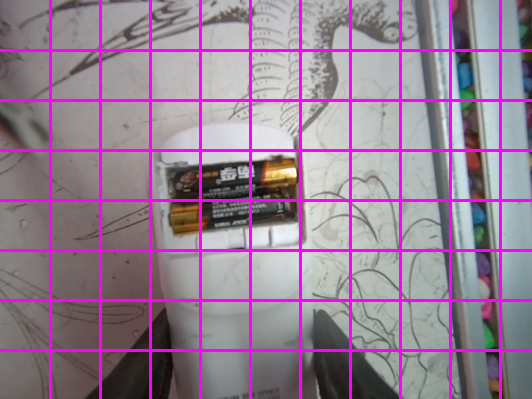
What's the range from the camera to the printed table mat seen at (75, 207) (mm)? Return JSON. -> {"value_mm": 84}
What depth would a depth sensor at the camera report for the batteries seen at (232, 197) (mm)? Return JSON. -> {"value_mm": 77}
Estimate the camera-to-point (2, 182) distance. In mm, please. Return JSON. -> {"value_mm": 78}
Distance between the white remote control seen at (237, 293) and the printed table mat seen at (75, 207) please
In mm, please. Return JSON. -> {"value_mm": 73}
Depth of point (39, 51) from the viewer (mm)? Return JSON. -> {"value_mm": 76}
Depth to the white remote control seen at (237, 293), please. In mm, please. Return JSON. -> {"value_mm": 76}
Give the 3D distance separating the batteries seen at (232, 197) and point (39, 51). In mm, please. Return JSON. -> {"value_mm": 92}
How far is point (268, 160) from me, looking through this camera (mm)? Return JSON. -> {"value_mm": 79}
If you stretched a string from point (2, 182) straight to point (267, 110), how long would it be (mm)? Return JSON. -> {"value_mm": 109}
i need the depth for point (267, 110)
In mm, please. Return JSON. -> {"value_mm": 93}
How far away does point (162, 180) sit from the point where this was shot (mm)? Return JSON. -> {"value_mm": 73}
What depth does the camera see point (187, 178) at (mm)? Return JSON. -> {"value_mm": 74}
